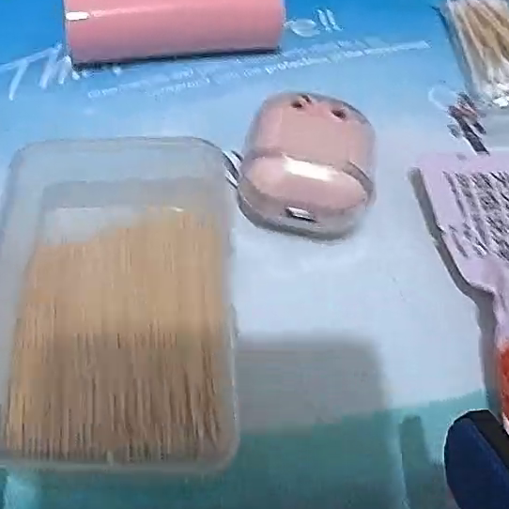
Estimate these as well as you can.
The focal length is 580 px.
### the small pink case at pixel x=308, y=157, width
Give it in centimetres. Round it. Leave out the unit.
4

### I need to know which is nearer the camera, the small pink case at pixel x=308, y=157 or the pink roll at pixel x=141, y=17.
small pink case

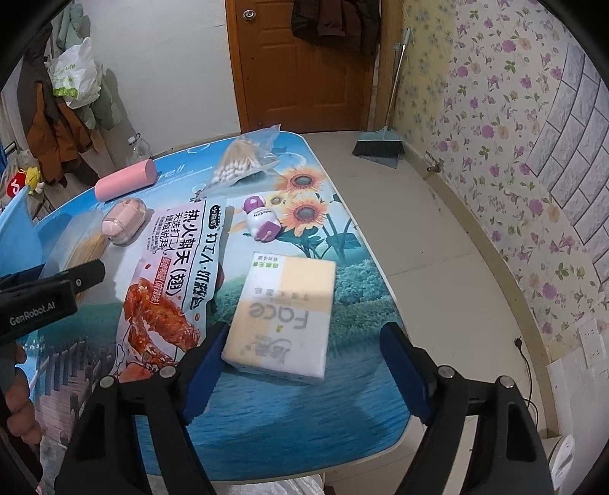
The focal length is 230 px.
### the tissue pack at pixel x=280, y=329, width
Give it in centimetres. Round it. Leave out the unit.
4

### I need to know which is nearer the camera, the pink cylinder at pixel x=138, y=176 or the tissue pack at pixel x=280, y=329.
tissue pack

